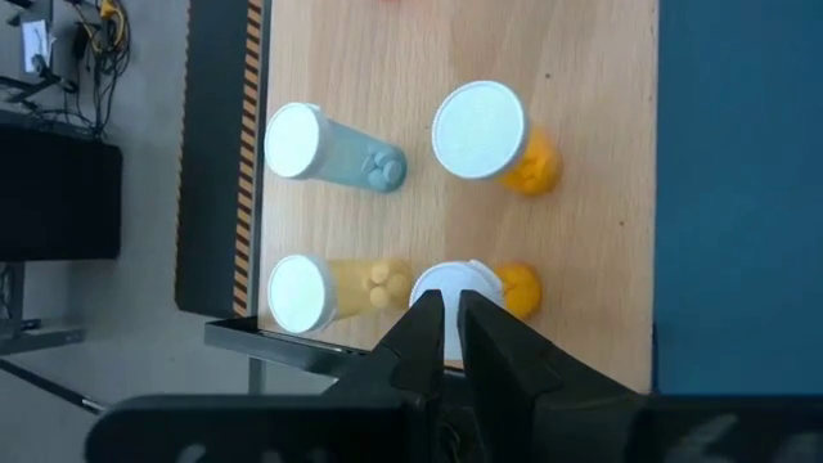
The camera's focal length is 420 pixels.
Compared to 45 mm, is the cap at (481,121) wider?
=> No.
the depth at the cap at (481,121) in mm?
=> From where the picture was taken, the cap at (481,121) is about 112 mm away.
